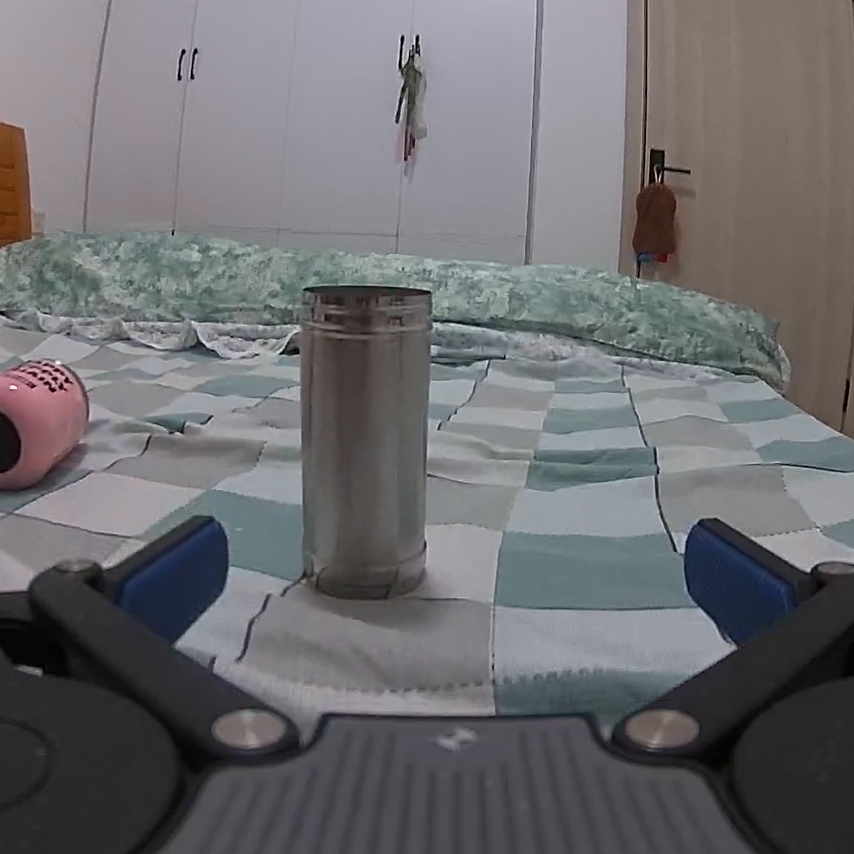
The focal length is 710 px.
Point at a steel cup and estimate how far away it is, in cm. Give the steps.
Position in the image: (365, 441)
Endpoints: (301, 442), (426, 442)
Span in pixels = 426 - 301 = 125 px
Real span ≈ 5.9 cm
Depth = focal length · real span / span in pixels = 710 · 5.9 / 125 = 33.5 cm
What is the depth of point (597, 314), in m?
1.100
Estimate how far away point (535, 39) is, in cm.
217.5
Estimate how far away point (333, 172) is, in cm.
229.5
